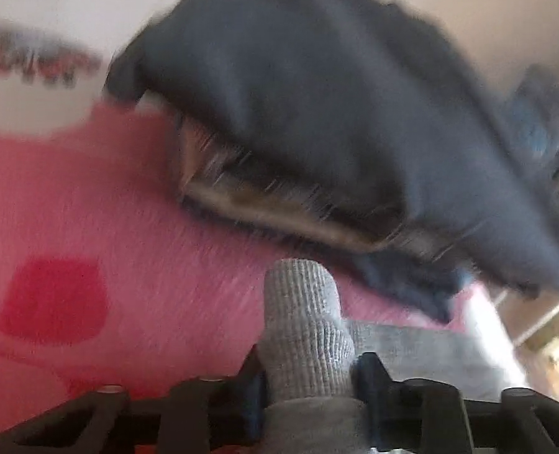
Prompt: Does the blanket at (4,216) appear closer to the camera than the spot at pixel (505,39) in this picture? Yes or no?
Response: Yes

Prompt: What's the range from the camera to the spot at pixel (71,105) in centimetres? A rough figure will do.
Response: 21

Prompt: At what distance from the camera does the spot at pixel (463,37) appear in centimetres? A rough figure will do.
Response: 110

